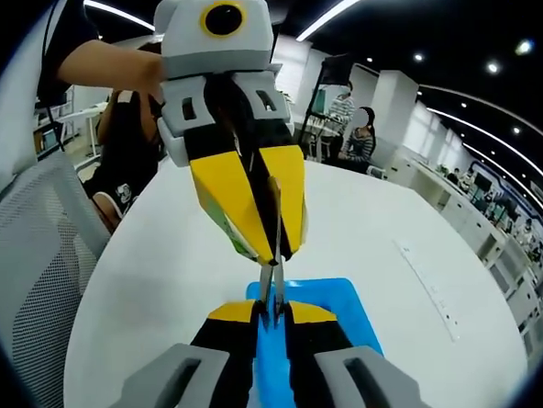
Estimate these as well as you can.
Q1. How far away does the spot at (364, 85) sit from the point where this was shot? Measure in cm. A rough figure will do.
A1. I'd estimate 358 cm.

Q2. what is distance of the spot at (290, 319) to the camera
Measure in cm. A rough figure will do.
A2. Depth: 8 cm.

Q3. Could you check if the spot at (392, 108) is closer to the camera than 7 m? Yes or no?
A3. yes

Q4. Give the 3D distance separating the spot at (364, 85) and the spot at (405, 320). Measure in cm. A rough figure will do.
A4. Roughly 493 cm.

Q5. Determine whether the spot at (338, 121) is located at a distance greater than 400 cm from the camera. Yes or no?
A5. no

